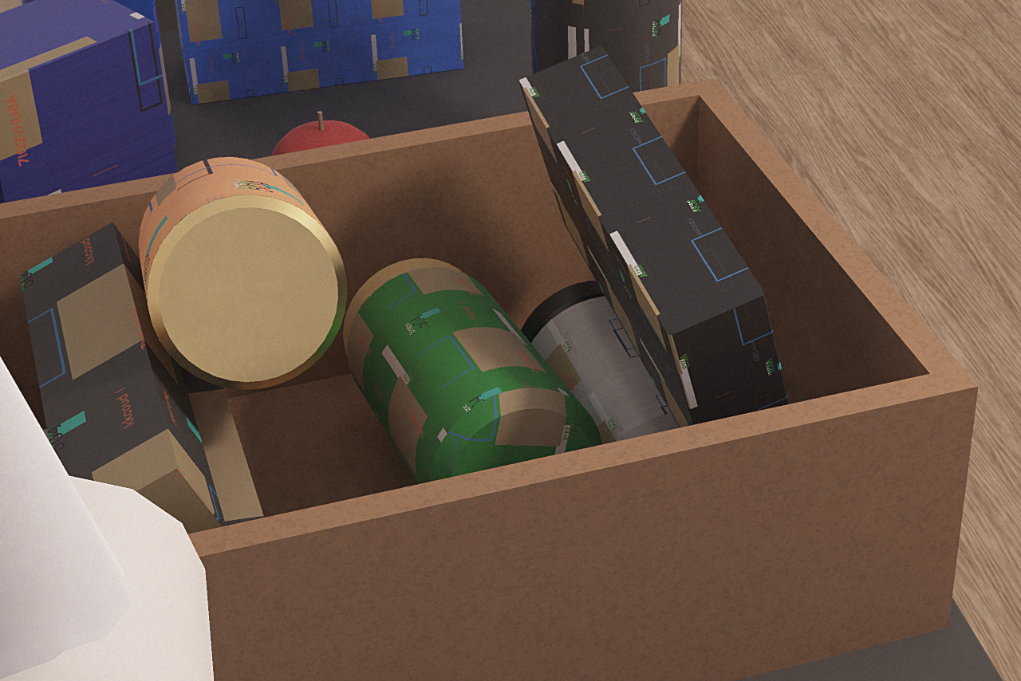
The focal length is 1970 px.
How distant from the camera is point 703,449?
69.9cm

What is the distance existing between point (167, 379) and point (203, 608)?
23.3cm

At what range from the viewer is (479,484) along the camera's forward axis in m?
0.69

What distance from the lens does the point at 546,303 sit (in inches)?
34.42

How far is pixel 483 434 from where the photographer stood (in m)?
0.76

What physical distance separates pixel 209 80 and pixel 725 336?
0.55 meters

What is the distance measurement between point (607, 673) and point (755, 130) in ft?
0.89

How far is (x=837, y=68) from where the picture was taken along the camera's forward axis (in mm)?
2821

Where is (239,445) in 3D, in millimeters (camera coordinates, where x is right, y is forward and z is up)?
(-105, 768, -41)

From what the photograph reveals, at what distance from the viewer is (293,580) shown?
0.68m

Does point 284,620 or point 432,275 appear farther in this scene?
point 432,275

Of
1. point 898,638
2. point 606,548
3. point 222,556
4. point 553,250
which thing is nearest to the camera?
point 222,556

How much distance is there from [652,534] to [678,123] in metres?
0.27

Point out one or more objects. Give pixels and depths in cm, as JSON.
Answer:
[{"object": "box", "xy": [654, 245], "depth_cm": 73.7}]

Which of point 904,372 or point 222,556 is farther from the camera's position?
point 904,372

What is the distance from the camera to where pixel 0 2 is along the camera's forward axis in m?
2.70

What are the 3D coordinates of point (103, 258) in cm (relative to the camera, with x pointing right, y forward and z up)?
(-16.7, 80.8, 3.3)

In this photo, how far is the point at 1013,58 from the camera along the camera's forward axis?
282.8 centimetres
